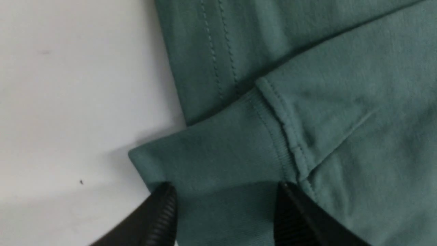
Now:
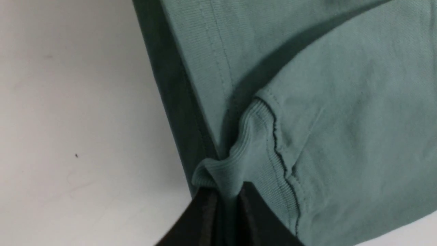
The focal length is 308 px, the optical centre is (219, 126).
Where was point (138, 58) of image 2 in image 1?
[161, 50]
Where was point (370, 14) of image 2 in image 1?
out of view
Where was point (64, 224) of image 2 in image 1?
out of view
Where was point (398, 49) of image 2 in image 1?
out of view
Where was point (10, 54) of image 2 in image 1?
out of view
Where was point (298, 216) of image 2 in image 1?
out of view
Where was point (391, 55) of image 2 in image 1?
out of view
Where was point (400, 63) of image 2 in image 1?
out of view
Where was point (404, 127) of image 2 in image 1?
out of view
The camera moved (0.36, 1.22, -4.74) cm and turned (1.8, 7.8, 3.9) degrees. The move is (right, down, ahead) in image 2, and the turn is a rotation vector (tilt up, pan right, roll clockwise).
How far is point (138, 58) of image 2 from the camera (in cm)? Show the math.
Match in image 1: (161, 50)
Lens distortion: small
With the camera's turn undone = (161, 50) rotated by (-1.8, -7.8, -3.9) degrees = (112, 63)
Shift in x = 112 - 138 = -26 px
Pixels from centre = 112 - 219 = -107 px
Depth = (focal length × move right - pixels from centre × move ahead) / shift = (308 × 0.36 - (-107) × (-4.74)) / (-26) = (110.88 - 507.18) / (-26) = -396.3 / (-26) = 15.2 cm
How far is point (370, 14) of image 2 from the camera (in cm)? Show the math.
Match in image 1: out of view, so can't triangulate
Depth ≈ 16.7 cm
